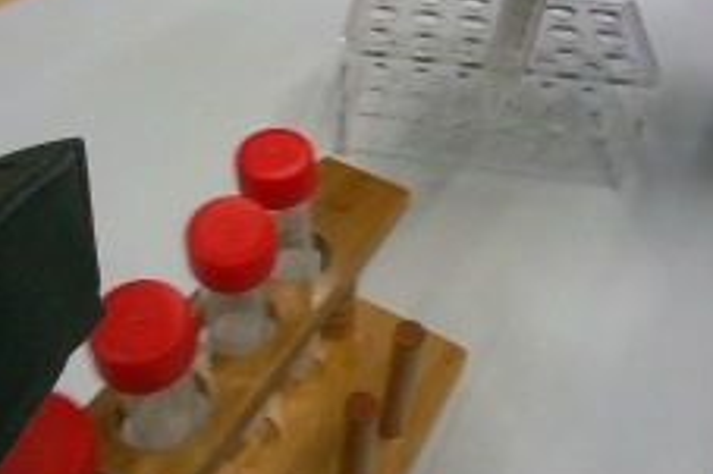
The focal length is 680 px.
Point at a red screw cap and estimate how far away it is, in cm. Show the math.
Location: (277, 161)
Edge pixels: (276, 130), (276, 208)
Apparent span = 208 - 130 = 78 px
Actual span: about 2.1 cm
Depth = focal length * actual span / apparent span = 680 * 2.1 / 78 = 18.3 cm
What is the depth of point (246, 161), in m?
0.174
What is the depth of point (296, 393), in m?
0.250
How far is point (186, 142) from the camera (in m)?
0.381
